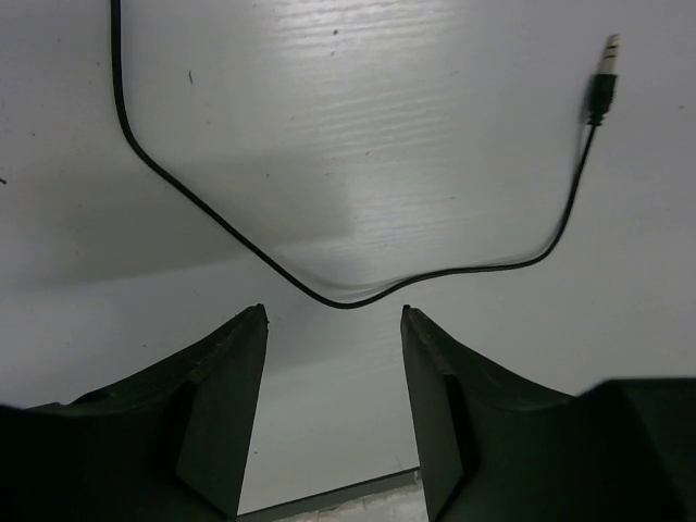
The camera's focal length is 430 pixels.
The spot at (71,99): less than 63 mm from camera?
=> no
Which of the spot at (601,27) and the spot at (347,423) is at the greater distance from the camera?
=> the spot at (347,423)
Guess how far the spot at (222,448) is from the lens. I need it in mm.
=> 100 mm
